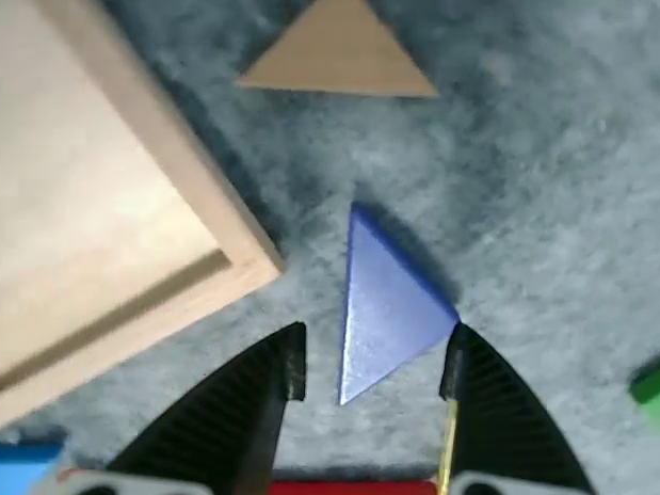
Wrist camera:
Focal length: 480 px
depth reading for point x=516, y=447:
8 centimeters
lens-to-point x=112, y=451 distance:
18 centimeters
point x=481, y=357 range from camera:
11 centimeters
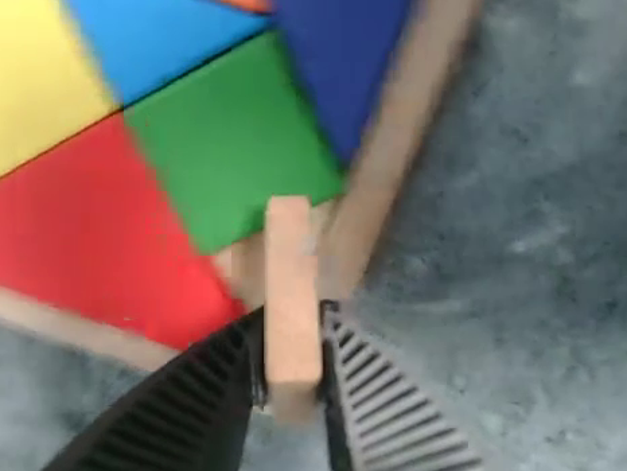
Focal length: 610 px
depth reading for the red triangle located at x=69, y=234:
14 centimeters
lens-to-point x=264, y=150 distance:
13 centimeters
point x=300, y=351 range from camera:
11 centimeters
